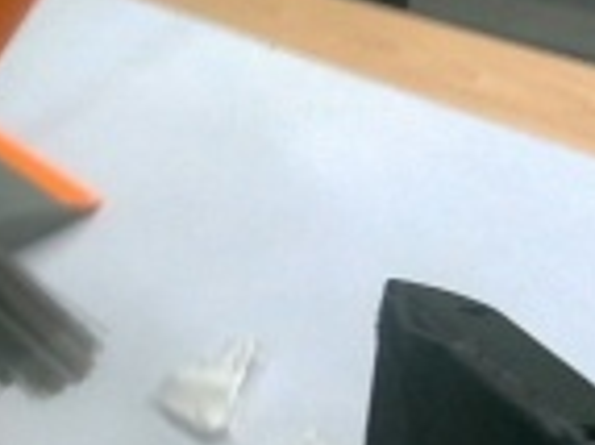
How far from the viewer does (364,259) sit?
38.1 cm

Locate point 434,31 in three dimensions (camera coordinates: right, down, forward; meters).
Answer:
(0.073, -0.108, 0.563)

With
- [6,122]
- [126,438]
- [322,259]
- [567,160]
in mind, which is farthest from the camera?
[6,122]

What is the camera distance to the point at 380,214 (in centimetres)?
40.3

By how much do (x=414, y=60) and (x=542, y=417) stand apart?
47.2 centimetres

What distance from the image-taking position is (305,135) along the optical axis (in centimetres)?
45.4

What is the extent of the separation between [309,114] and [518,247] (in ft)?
0.436

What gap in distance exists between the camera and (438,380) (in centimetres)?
9.1

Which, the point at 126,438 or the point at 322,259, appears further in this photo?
the point at 322,259

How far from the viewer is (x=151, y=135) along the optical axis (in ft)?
1.523

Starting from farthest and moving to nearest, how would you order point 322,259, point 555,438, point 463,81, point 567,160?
point 463,81
point 567,160
point 322,259
point 555,438

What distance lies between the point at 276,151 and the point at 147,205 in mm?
68

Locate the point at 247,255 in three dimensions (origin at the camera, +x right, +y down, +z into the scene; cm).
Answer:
(-2.2, 1.4, 38.7)

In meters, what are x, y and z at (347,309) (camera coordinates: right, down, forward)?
(0.018, 0.034, 0.359)

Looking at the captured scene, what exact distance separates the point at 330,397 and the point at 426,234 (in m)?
0.096

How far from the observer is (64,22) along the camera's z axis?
57.1 cm

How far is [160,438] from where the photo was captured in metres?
0.311

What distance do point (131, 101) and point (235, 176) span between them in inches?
3.72

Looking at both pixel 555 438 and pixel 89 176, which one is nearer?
pixel 555 438

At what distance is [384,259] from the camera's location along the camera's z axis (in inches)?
14.99

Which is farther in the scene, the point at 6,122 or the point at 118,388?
the point at 6,122

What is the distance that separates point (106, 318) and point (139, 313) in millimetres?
14

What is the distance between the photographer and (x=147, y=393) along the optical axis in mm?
329
